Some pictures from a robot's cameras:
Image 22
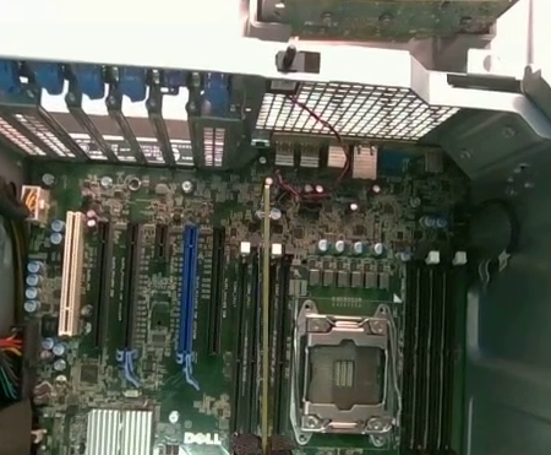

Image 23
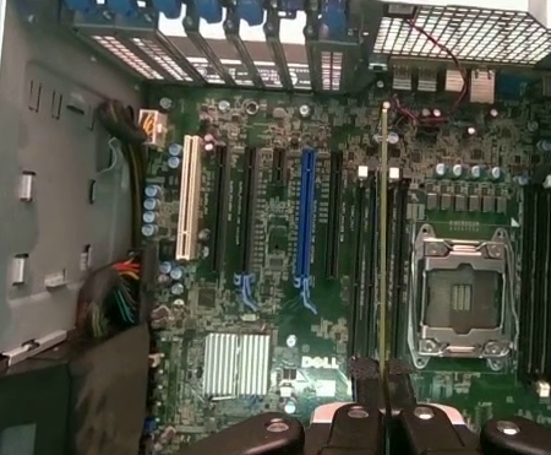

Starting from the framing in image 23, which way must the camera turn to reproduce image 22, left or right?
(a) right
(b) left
(a)

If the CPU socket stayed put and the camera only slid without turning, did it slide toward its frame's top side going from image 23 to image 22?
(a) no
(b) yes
(b)

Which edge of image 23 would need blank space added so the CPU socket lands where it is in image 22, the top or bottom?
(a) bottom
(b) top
(b)

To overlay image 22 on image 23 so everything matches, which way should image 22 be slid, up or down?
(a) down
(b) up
(b)

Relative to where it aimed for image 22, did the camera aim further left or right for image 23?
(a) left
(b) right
(a)

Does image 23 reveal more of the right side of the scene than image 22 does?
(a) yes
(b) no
(b)

